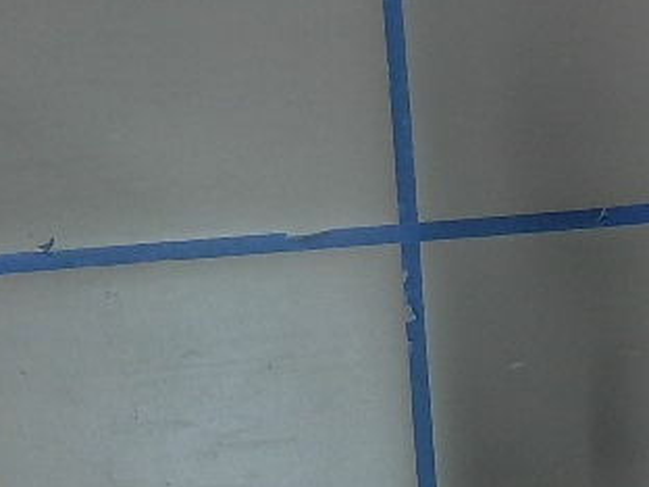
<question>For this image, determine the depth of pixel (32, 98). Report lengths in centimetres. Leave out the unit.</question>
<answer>51.3</answer>
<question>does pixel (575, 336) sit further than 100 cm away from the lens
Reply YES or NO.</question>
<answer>NO</answer>
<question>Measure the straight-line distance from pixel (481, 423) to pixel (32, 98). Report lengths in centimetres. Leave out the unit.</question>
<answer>28.8</answer>
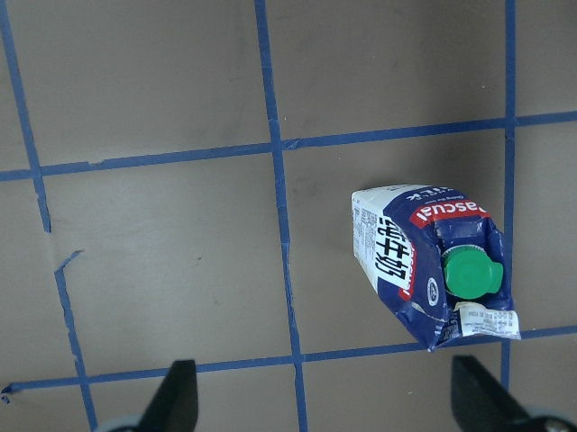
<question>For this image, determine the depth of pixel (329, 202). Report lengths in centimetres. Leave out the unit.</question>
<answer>43.6</answer>
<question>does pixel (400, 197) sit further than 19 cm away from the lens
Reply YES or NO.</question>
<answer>YES</answer>
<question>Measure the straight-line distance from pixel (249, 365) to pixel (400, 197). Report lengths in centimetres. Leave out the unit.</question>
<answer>27.3</answer>
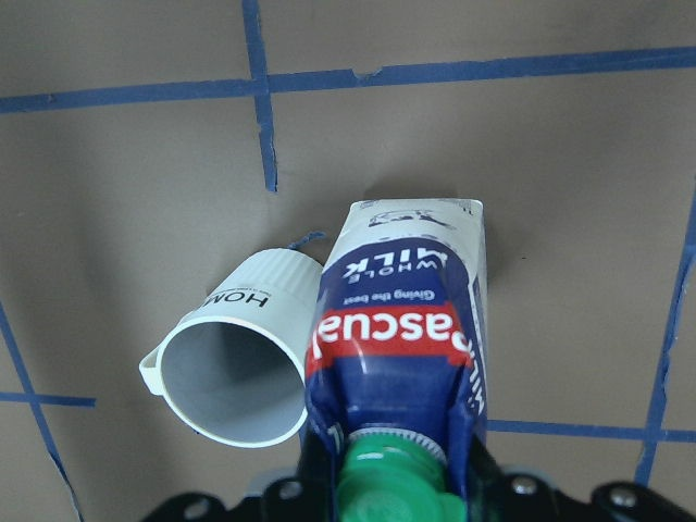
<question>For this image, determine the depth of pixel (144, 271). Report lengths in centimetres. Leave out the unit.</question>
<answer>35.7</answer>
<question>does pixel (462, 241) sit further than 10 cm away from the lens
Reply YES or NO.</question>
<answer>YES</answer>
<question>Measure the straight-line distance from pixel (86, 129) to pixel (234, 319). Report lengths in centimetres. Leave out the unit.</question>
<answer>17.6</answer>
